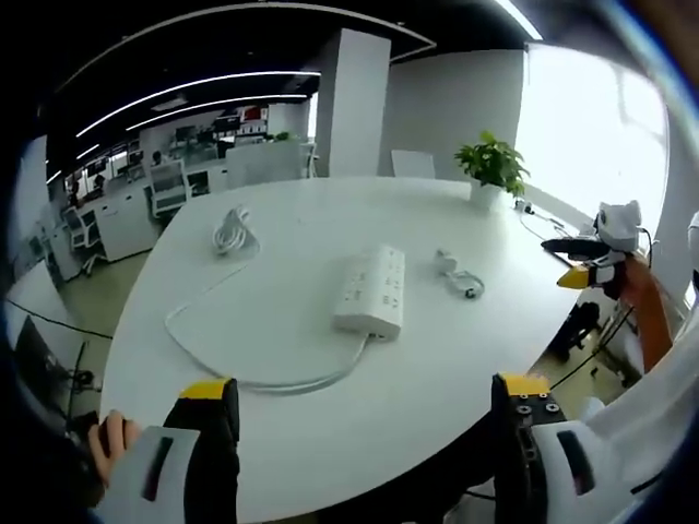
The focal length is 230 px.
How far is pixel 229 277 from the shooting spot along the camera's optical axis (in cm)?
37.3

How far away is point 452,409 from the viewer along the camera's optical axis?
0.207 m

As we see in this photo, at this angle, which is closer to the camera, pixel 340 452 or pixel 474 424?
pixel 340 452

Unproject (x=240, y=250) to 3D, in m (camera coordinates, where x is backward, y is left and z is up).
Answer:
(-0.455, 0.257, 0.047)

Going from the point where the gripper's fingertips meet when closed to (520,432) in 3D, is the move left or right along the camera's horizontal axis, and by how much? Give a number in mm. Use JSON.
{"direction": "right", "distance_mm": 56}

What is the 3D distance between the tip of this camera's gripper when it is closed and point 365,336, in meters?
0.171

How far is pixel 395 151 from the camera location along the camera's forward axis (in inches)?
56.37

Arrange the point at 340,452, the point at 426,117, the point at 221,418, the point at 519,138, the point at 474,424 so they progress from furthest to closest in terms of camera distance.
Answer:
the point at 426,117 > the point at 519,138 > the point at 474,424 > the point at 340,452 > the point at 221,418

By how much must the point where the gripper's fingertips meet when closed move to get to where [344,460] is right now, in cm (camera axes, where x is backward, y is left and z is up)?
(-3.6, 1.1, -12.2)

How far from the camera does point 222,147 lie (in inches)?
142.20

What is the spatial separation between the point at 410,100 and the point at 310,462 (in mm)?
3846

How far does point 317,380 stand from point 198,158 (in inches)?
218.33

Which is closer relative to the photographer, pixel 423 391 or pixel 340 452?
pixel 340 452

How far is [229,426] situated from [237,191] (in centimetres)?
103.6

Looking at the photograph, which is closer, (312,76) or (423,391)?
(423,391)

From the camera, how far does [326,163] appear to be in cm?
269.4

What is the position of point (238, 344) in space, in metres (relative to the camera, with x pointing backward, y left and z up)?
(-0.260, 0.156, -0.093)

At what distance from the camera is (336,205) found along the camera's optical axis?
729mm

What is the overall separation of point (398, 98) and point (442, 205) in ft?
10.653

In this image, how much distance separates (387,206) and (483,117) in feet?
7.487

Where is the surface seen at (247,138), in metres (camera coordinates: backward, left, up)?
(-4.171, 2.551, 3.066)

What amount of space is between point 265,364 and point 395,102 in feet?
13.154

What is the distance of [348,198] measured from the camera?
820 mm

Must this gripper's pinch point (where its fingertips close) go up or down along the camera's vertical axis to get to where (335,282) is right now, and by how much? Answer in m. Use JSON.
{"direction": "up", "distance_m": 0.034}

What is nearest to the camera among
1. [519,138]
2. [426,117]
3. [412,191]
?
[412,191]

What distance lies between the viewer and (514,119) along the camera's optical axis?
155.1cm

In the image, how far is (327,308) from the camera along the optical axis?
33.3 cm
